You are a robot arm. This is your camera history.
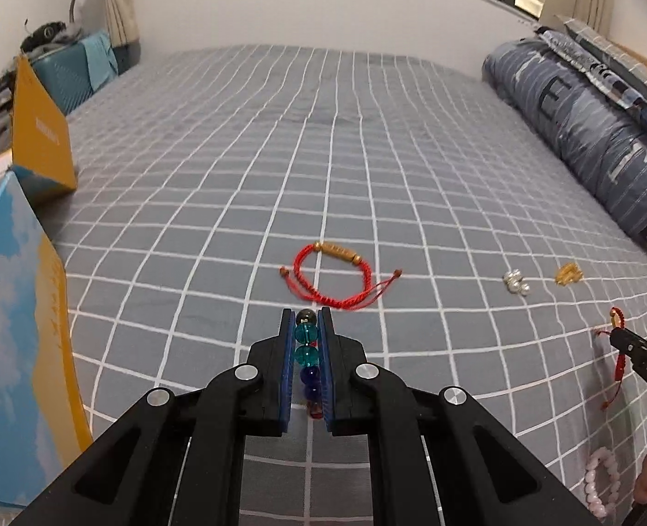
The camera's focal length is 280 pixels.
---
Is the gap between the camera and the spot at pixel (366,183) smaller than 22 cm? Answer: No
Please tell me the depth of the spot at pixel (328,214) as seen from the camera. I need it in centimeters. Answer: About 28.0 cm
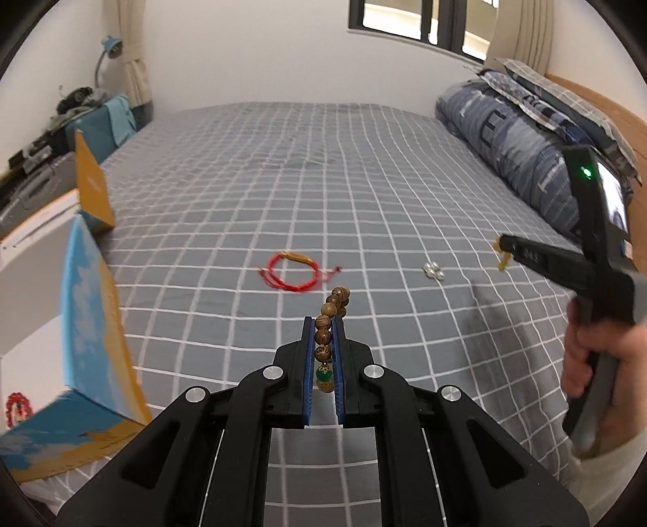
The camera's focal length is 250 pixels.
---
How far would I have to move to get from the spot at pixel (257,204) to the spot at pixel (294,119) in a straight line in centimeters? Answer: About 59.8 cm
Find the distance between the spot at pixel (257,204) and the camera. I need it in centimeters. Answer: About 42.0 cm
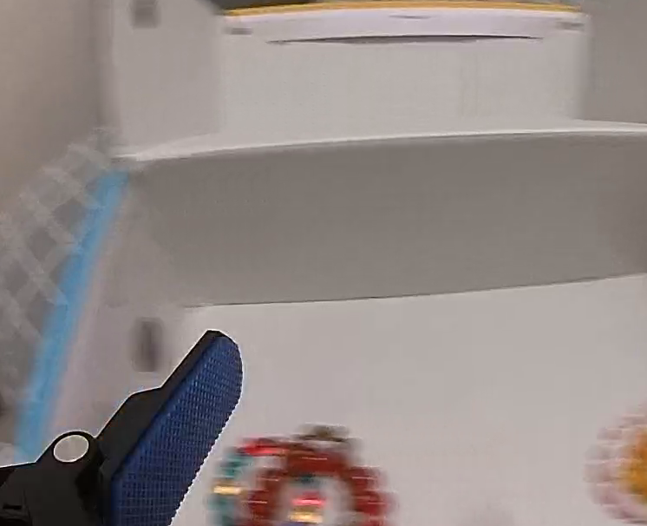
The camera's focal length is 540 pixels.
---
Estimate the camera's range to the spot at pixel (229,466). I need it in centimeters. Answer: About 27.1 cm
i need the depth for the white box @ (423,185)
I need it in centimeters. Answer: About 26.7 cm
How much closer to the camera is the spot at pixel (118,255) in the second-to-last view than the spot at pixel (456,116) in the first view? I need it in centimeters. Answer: 30.9 cm
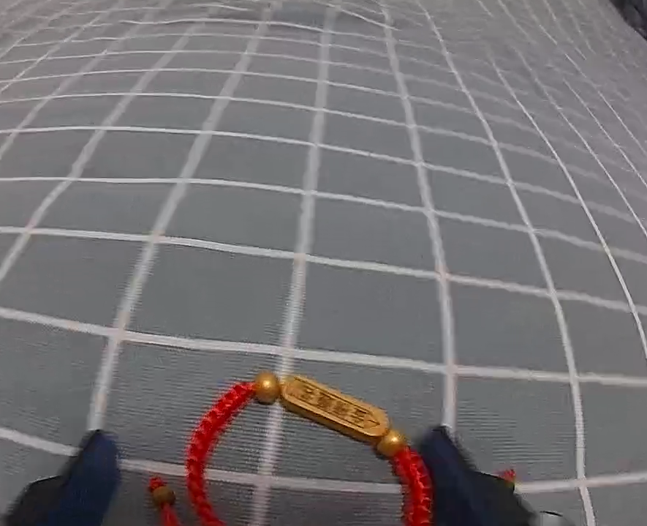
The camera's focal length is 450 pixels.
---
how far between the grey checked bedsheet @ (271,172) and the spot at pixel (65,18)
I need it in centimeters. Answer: About 30.7 cm
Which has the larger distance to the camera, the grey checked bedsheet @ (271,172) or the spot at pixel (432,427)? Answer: The grey checked bedsheet @ (271,172)
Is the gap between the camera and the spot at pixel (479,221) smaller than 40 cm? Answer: Yes
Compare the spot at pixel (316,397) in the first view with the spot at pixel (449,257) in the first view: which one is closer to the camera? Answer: The spot at pixel (316,397) in the first view
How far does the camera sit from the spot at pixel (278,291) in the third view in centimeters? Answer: About 33.3 cm
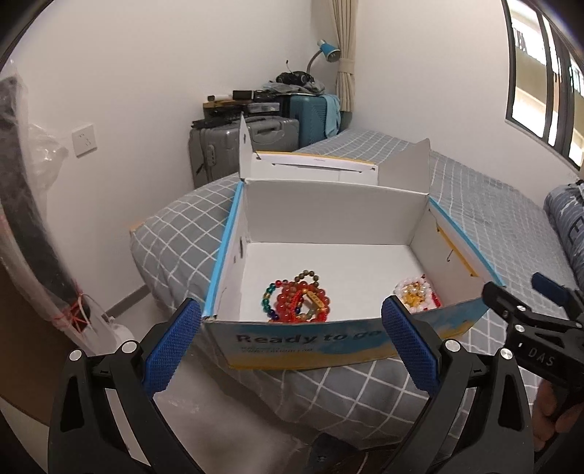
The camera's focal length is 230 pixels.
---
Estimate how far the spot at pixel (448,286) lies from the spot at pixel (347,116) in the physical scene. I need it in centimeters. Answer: About 130.4 cm
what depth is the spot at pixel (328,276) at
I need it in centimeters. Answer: About 34.6 cm
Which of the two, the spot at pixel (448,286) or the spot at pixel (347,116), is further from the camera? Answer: The spot at pixel (347,116)
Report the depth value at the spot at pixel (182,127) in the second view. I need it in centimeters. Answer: About 76.9 cm
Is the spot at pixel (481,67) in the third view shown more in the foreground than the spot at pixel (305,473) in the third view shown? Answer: No
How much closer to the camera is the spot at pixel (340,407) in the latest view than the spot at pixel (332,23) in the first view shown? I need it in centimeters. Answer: 52.7 cm
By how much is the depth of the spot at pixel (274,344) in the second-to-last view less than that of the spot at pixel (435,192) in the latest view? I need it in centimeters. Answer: 59.7 cm
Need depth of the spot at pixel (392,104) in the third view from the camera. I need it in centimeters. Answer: About 45.7 cm
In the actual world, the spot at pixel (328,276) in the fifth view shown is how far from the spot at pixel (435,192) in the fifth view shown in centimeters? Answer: About 66.6 cm
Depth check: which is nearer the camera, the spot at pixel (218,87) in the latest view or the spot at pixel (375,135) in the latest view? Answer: The spot at pixel (218,87) in the latest view
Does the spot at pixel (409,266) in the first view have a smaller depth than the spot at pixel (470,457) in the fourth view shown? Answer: No
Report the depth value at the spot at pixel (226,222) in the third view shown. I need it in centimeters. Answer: About 29.0 cm
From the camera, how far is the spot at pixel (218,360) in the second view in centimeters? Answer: About 21.0 cm
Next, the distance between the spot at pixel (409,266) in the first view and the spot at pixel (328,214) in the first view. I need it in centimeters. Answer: About 9.4 cm
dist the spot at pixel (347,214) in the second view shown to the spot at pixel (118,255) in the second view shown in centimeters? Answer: About 39.0 cm
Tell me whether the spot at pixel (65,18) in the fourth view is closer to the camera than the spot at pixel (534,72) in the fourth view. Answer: Yes
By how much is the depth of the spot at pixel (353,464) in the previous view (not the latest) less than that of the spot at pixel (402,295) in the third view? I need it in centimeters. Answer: 23.0 cm
